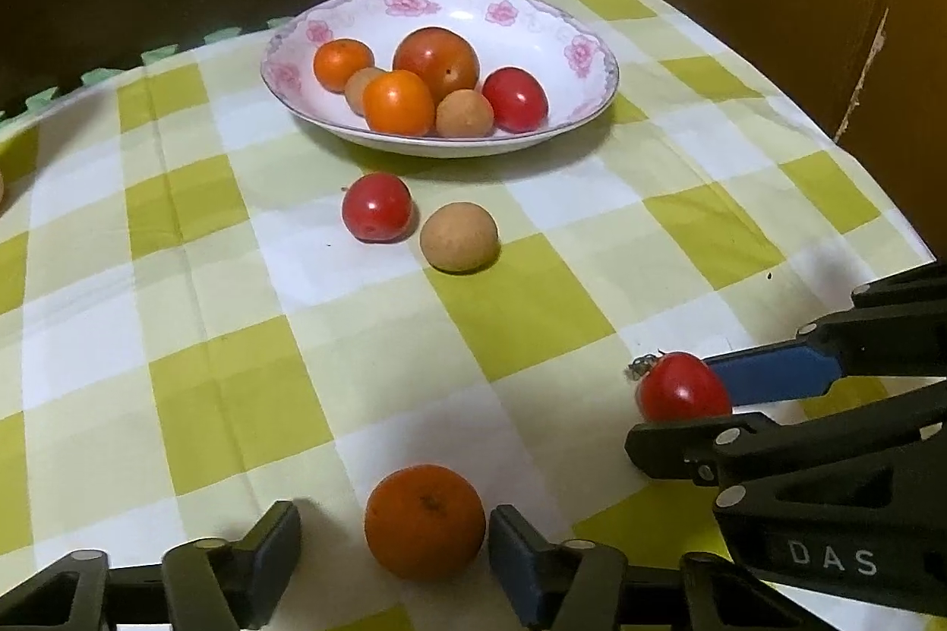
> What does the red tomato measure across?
~30 mm
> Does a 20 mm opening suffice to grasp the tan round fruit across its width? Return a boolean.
False
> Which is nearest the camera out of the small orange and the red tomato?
The small orange
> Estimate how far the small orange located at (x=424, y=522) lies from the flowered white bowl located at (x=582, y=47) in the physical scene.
~277 mm
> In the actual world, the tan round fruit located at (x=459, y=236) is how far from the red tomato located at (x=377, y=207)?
~35 mm
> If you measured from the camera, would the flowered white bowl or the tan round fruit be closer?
The tan round fruit
